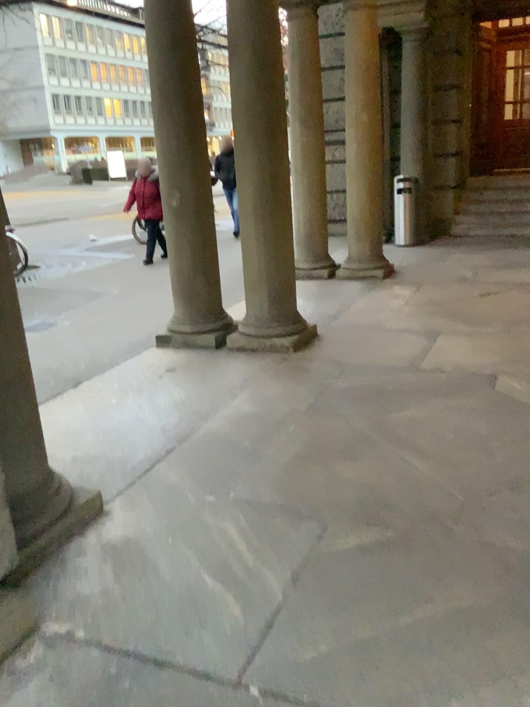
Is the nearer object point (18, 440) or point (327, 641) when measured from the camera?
point (327, 641)

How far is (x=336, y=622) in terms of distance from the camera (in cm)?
211

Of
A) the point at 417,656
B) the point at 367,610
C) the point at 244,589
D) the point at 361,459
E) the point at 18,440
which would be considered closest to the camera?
the point at 417,656

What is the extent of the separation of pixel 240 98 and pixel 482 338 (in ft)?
8.24

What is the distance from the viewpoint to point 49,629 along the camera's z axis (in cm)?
218

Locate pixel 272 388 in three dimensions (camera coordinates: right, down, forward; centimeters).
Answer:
(5, 23, 430)

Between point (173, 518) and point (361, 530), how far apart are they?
796 mm

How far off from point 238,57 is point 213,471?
306 cm

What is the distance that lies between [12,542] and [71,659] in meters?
0.46

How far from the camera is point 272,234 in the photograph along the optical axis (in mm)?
4891

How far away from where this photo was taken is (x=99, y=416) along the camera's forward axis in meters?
4.01

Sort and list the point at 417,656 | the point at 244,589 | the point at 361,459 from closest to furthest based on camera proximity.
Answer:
1. the point at 417,656
2. the point at 244,589
3. the point at 361,459

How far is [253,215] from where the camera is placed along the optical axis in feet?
16.1

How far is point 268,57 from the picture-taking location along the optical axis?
4612 millimetres

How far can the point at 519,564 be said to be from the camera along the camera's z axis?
234 centimetres

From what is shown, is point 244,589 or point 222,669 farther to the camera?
point 244,589

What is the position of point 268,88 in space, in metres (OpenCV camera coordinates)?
(0.03, -1.90, 4.68)

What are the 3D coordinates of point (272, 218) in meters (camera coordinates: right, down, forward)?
(0.05, -1.00, 4.86)

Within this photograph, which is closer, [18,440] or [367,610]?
[367,610]

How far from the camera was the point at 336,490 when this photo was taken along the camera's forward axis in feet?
9.64

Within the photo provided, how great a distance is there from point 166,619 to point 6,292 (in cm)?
132

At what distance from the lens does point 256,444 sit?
11.4ft

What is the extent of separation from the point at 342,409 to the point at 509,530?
144cm
